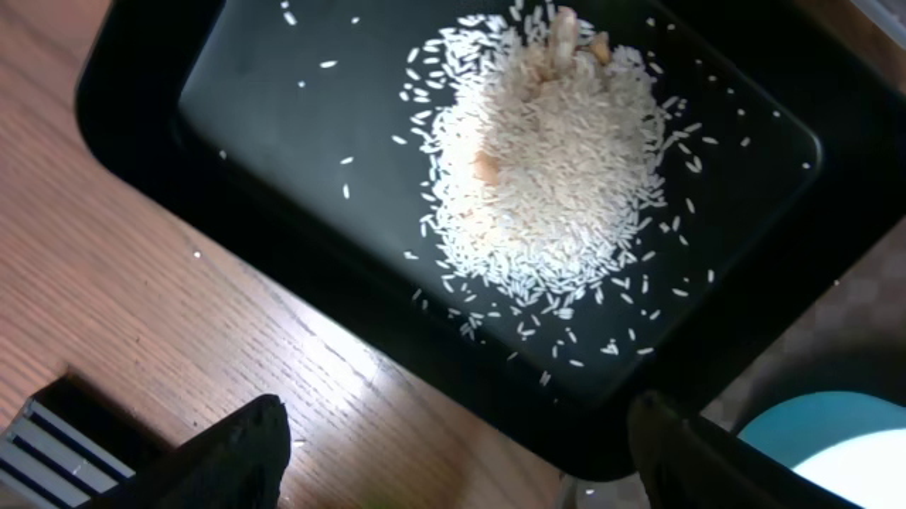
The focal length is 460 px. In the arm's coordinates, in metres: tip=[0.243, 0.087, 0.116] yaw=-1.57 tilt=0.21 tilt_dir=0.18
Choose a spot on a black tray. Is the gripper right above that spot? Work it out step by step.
Black tray: at (790, 219)
Spot straight below the gripper: (465, 261)
Error right in the picture ≈ 0.142 m
Error up in the picture ≈ 0.023 m
Picture right, in the arm's axes = (cos(yaw), sin(yaw)) = (cos(-1.57), sin(-1.57)) = (0.001, -1.000)
Picture up, in the arm's axes = (-sin(yaw), cos(yaw)) = (1.000, 0.001)
Move = error right * picture right + error up * picture up = 0.142 * (0.001, -1.000) + 0.023 * (1.000, 0.001) = (0.023, -0.142) m
Target = tip + move = (0.243, 0.087) + (0.023, -0.142) = (0.266, -0.055) m
Distance to move = sqrt(0.023^2 + (-0.142)^2) = 0.144 m
Lined up (within 0.02 m)? 0.144 >= 0.02, so no
